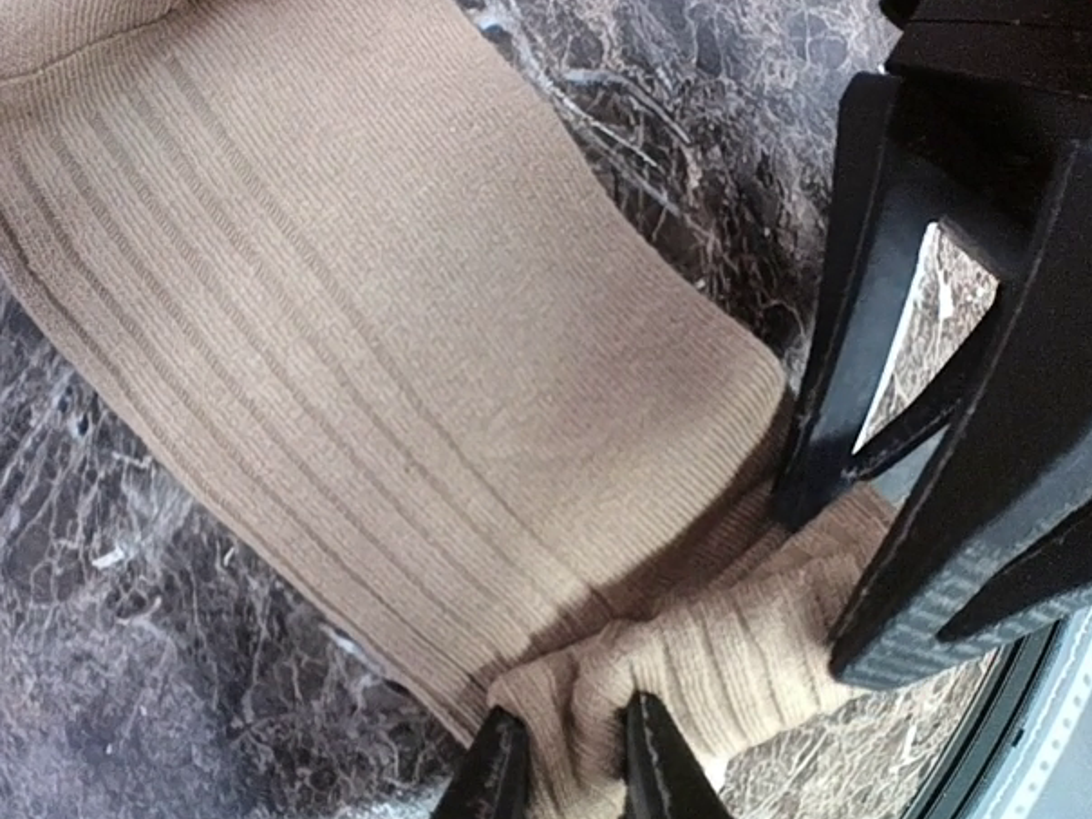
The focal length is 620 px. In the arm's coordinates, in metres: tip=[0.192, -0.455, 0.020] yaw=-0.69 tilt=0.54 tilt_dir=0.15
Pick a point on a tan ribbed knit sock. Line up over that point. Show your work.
Tan ribbed knit sock: pixel (308, 232)
Spot straight below the gripper: (577, 725)
Offset right in the picture ≈ -0.039 m
Offset up in the picture ≈ 0.078 m
Picture right, in the arm's axes = (cos(yaw), sin(yaw)) = (cos(-0.69), sin(-0.69)) = (0.771, -0.637)
Picture up, in the arm's axes = (-sin(yaw), cos(yaw)) = (0.637, 0.771)
Move = offset right * picture right + offset up * picture up = -0.039 * (0.771, -0.637) + 0.078 * (0.637, 0.771) = (0.020, 0.085) m
Target = tip + move = (0.192, -0.455) + (0.020, 0.085) = (0.212, -0.370) m
Length of the move = sqrt(0.020^2 + 0.085^2) = 0.087 m
Already lined up (within 0.02 m)? 0.087 >= 0.02, so no
